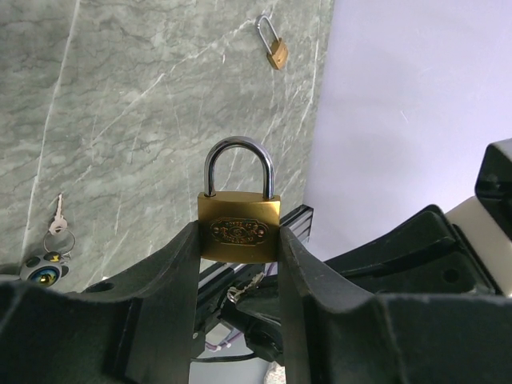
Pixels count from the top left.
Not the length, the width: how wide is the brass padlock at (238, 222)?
3.5 centimetres
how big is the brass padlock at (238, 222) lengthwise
5.6 centimetres
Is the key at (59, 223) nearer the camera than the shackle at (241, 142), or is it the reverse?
the shackle
